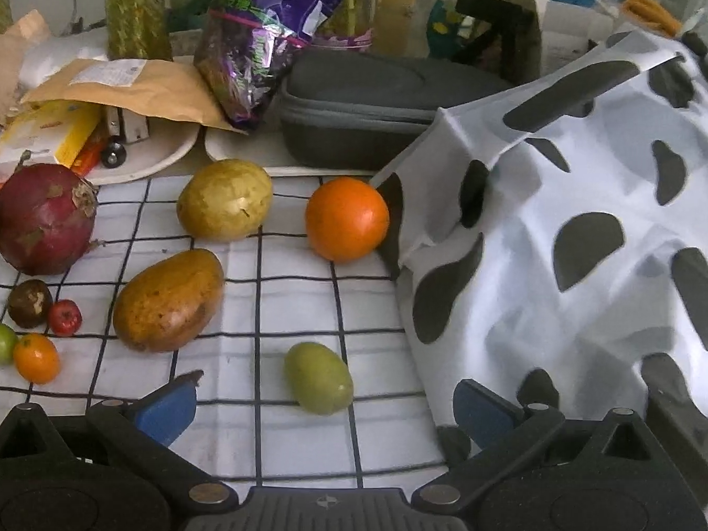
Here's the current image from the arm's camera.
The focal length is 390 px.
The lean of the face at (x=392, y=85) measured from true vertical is 86°.
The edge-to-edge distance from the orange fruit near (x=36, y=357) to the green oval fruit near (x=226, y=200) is 11 cm.
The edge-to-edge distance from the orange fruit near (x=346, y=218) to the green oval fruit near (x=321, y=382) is 7 cm.
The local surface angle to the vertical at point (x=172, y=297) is 70°.
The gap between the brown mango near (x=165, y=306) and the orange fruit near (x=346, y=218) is 6 cm.
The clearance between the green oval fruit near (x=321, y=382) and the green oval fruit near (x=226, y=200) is 8 cm.
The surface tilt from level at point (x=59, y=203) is 54°.
